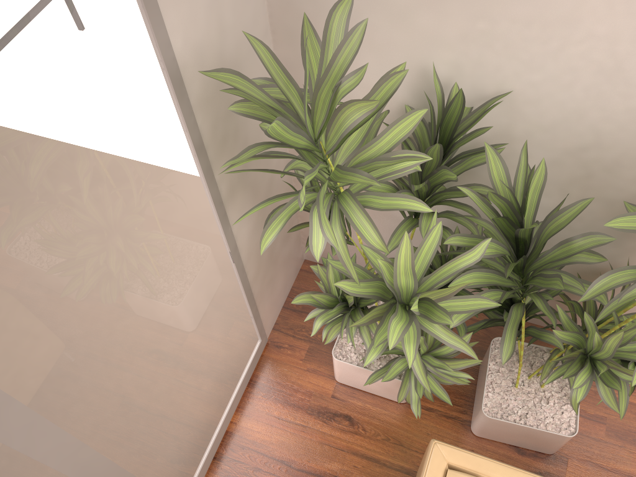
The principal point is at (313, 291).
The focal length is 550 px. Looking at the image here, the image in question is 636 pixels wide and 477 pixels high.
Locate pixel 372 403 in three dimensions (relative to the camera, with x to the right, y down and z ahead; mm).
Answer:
(313, 594, 2916)

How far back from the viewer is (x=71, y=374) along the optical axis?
1.52 meters

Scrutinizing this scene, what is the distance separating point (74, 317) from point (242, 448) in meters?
1.59

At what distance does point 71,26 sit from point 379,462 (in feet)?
7.51

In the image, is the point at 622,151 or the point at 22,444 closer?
the point at 22,444

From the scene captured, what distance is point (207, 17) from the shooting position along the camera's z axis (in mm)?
1670

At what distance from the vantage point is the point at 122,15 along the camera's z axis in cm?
132

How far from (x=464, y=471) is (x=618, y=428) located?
4.20 feet

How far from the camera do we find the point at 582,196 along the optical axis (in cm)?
221

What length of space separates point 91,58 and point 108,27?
91 mm

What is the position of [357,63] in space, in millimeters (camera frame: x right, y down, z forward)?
(165, -866, 2075)

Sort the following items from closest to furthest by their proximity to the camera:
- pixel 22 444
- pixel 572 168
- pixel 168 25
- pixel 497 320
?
1. pixel 22 444
2. pixel 168 25
3. pixel 572 168
4. pixel 497 320

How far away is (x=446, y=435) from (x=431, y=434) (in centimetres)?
7

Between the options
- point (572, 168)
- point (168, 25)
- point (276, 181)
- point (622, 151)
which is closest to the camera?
point (168, 25)

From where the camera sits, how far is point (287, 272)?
124 inches

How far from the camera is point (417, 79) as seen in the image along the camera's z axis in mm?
2039

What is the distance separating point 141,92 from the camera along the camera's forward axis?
1.47m

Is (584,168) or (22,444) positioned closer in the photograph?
(22,444)

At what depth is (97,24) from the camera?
125cm

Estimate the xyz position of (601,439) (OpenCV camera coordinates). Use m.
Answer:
(1.44, 0.74, 2.74)

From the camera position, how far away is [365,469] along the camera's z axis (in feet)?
9.00

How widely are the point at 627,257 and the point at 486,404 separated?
0.90 m

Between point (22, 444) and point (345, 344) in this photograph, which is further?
point (345, 344)
